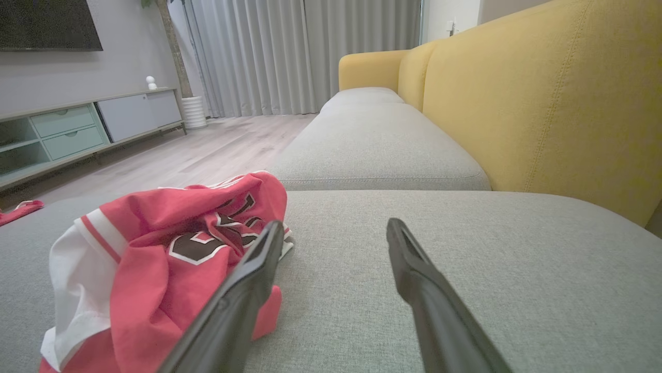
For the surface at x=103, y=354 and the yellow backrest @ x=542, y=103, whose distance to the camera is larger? Comparing the yellow backrest @ x=542, y=103 and the surface at x=103, y=354, the more distant object is the yellow backrest @ x=542, y=103.
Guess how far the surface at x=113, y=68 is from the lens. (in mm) The estimated depth of the surface at x=113, y=68 from the camera is 2261 mm.
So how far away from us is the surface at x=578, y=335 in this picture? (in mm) In camera coordinates, the surface at x=578, y=335 has a depth of 179 mm.
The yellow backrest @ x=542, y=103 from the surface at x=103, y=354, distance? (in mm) Between the yellow backrest @ x=542, y=103 and the surface at x=103, y=354, the distance is 672 mm.
